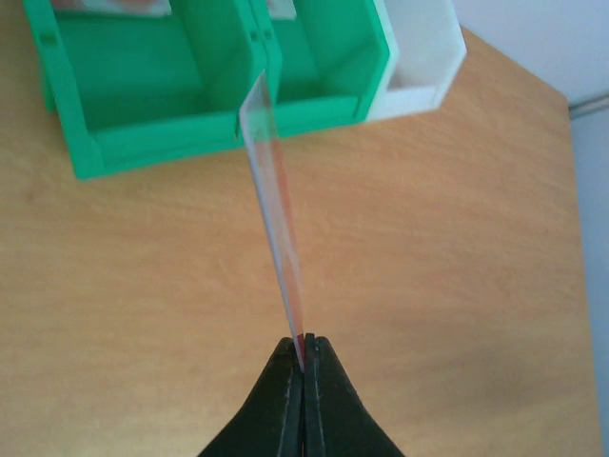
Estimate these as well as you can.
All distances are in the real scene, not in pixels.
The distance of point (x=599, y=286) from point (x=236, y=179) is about 27 inches.
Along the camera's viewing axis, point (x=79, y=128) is 8 inches out.
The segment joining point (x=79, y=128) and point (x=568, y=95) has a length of 33 inches.
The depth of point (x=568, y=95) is 28 inches.
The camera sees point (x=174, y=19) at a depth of 11 inches.
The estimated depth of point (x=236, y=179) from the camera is 12 inches.
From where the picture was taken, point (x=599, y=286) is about 26 inches away.
